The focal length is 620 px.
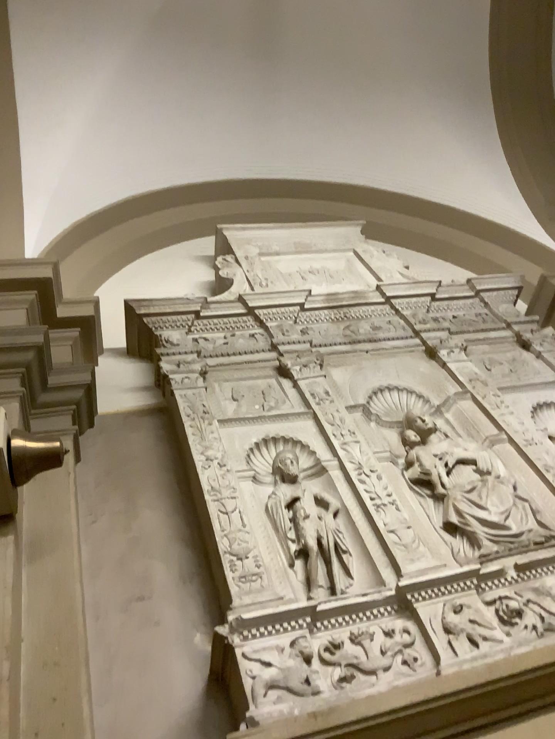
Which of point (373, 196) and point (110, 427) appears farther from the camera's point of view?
point (373, 196)

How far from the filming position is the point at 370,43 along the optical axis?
4375 mm

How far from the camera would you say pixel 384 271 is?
12.1 ft

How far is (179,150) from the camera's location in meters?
4.23

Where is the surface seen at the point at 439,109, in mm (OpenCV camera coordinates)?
(1152, -1851, 4422)

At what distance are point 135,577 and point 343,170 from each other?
348cm

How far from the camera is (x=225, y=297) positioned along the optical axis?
3.37 metres

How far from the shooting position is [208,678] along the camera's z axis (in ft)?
6.15

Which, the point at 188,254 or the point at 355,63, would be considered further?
the point at 355,63

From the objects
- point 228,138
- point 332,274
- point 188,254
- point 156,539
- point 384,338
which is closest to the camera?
point 156,539

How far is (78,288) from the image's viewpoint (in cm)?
351

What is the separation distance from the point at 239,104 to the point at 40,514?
10.9ft

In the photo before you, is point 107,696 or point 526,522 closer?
point 107,696

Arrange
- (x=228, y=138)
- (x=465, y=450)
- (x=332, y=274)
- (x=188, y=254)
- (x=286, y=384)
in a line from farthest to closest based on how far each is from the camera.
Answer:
(x=228, y=138) > (x=188, y=254) > (x=332, y=274) > (x=286, y=384) > (x=465, y=450)

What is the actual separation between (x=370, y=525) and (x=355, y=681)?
1.99 feet

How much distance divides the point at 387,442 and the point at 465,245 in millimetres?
2306

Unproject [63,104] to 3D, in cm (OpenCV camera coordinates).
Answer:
(-127, -156, 365)

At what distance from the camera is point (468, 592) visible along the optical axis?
1.97 m

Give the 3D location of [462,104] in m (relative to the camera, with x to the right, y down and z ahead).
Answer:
(1.30, -1.87, 4.37)

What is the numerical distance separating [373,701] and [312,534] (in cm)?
68

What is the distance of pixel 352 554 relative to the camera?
2129 mm

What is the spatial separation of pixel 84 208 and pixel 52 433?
5.90ft

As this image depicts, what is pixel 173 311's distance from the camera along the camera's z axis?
3172 millimetres
